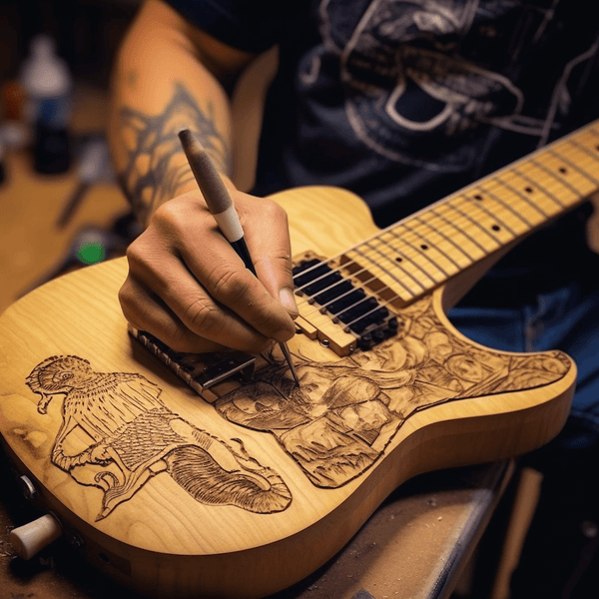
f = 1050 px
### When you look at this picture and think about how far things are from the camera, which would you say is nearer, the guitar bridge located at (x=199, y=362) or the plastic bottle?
the guitar bridge

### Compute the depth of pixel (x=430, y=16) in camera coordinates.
about 79.7 cm

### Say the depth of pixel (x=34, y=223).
about 133.9 cm

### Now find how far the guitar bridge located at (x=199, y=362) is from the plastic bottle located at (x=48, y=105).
about 80.1 cm

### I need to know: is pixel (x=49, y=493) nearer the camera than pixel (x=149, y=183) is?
yes

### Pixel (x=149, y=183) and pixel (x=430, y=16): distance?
about 24.9 cm

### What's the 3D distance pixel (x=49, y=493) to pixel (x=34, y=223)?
about 84.0 cm

